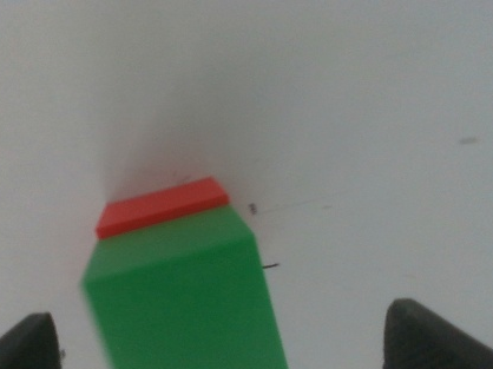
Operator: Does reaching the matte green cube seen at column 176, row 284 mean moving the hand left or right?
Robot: left
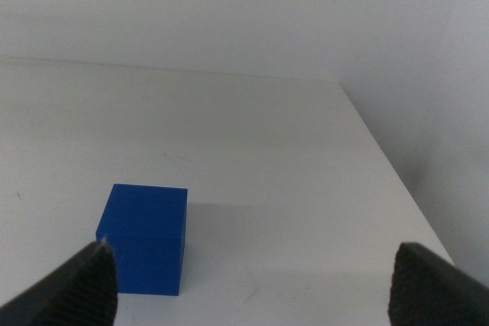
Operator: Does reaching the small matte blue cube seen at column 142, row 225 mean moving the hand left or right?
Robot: left
